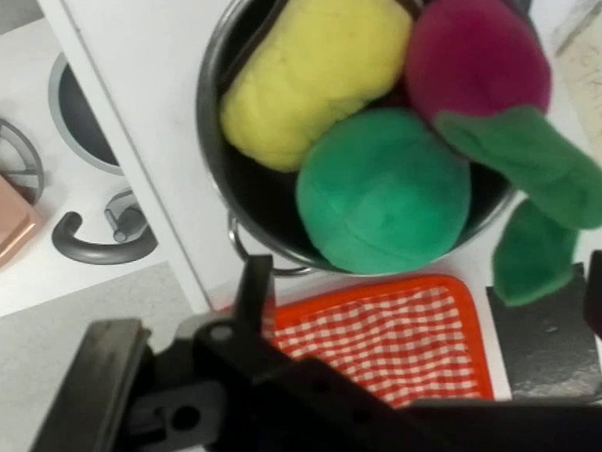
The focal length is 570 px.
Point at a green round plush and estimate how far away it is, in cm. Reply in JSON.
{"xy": [384, 190], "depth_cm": 18.2}
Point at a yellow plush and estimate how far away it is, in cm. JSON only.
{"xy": [330, 58], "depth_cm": 18.8}
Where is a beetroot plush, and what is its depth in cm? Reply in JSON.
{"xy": [479, 49], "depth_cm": 16.9}
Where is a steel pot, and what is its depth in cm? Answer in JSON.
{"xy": [210, 89], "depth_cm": 20.1}
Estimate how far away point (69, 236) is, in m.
0.536
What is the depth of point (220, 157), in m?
0.214
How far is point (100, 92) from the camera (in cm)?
24.8
